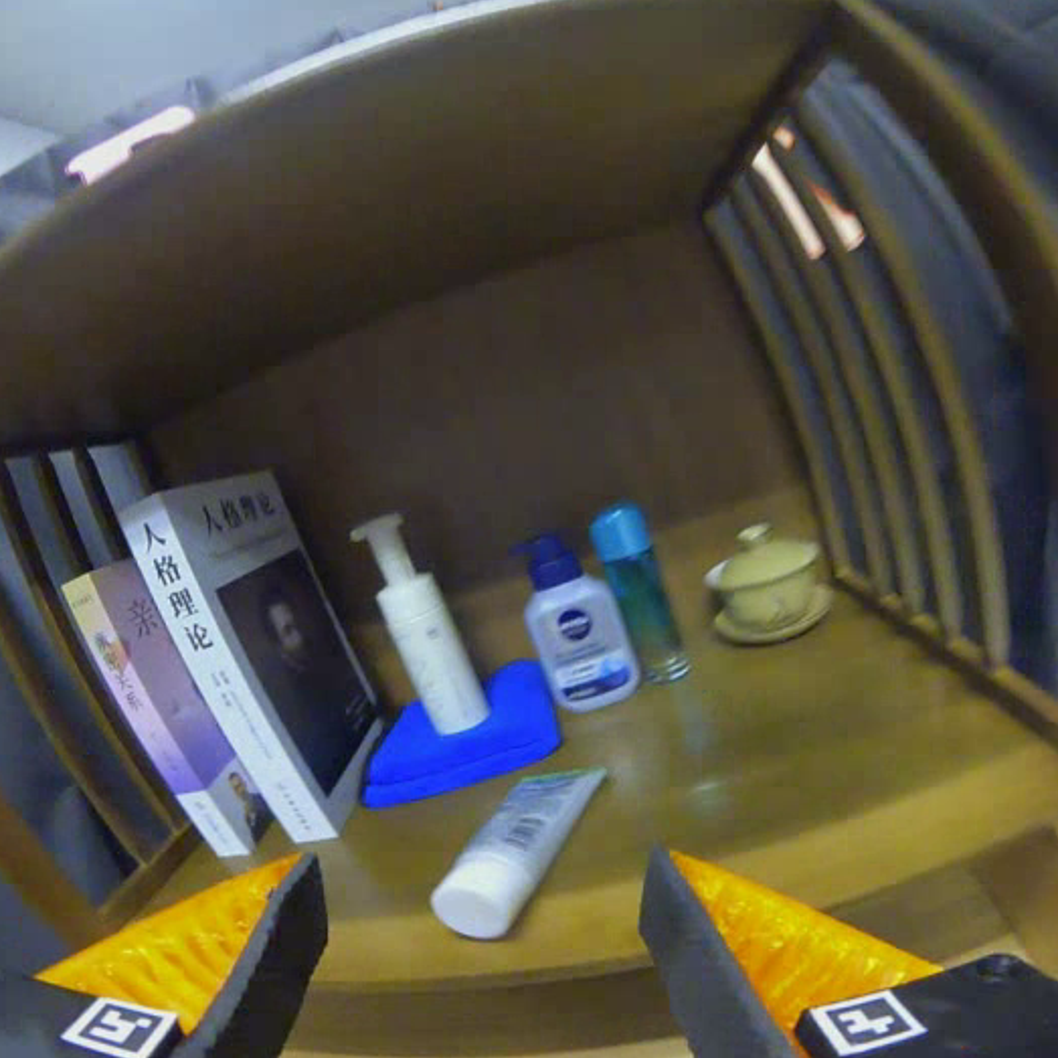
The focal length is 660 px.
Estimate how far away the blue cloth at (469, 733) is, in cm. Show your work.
Physical size ~ 13.8 cm
Opposite edges: (366, 774), (550, 701)
Size in the image = sqrt((550 - 366)**2 + (774 - 701)**2) = 198 px
Distance = focal length * physical size / size in the image = 660 * 13.8 / 198 = 46.0 cm
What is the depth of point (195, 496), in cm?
38.6
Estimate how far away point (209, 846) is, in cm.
42.9
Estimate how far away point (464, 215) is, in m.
0.324
